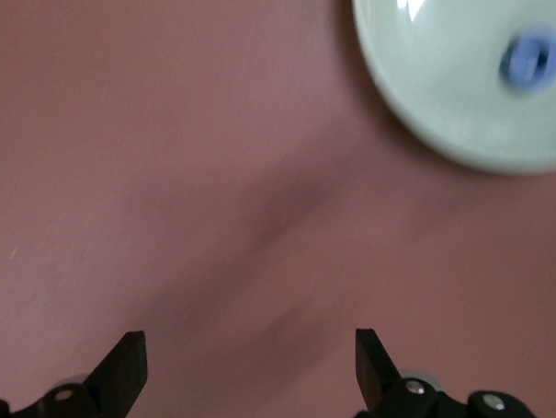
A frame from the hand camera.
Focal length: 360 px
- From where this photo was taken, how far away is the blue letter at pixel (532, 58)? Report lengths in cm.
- Roughly 20.4 centimeters
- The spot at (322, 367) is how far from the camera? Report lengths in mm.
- Roughly 247 millimeters
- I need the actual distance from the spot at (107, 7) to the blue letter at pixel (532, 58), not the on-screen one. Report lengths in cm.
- Roughly 24.7 centimeters
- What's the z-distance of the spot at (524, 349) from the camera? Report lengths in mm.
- Roughly 247 millimeters
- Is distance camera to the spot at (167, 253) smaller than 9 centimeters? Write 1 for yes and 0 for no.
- 0
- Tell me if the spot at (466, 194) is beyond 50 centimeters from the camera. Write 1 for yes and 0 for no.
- 0
